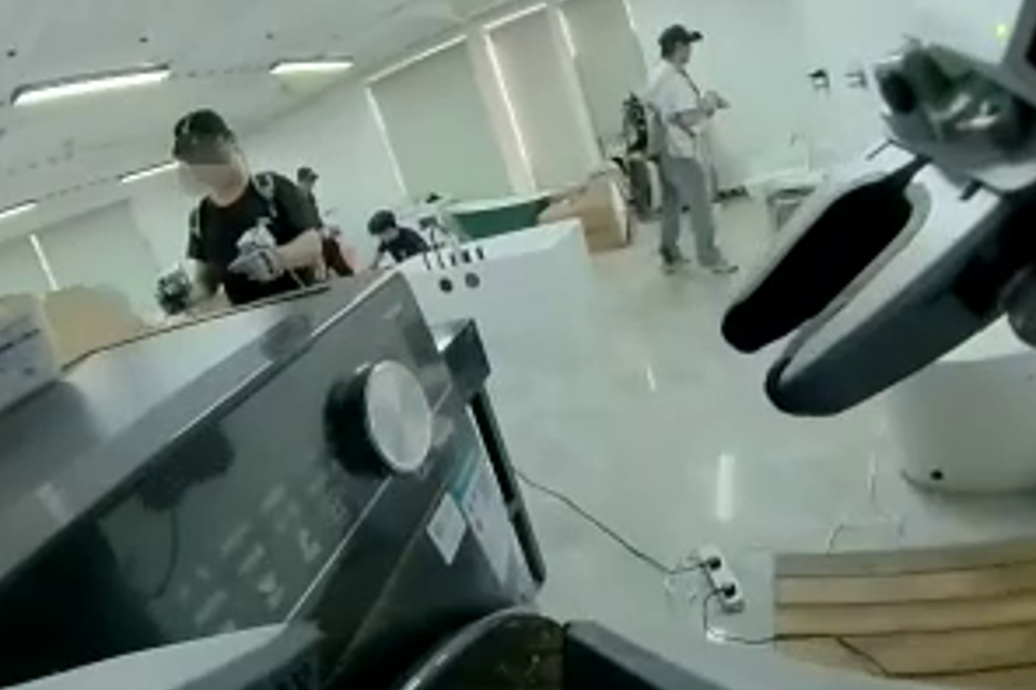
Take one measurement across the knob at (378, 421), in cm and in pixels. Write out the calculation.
Real size: about 6.1 cm
Endpoints: (372, 364), (384, 475)
Size in the image = sqrt((384 - 372)^2 + (475 - 364)^2) = 112 px
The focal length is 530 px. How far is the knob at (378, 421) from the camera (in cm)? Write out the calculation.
Distance from the camera = focal length * real size / size in the image = 530 * 6.1 / 112 = 28.9 cm
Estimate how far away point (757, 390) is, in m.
2.10
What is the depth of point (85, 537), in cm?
15.7
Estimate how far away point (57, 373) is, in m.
0.51
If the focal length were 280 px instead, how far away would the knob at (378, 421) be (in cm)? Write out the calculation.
Distance from the camera = focal length * real size / size in the image = 280 * 6.1 / 112 = 15.2 cm
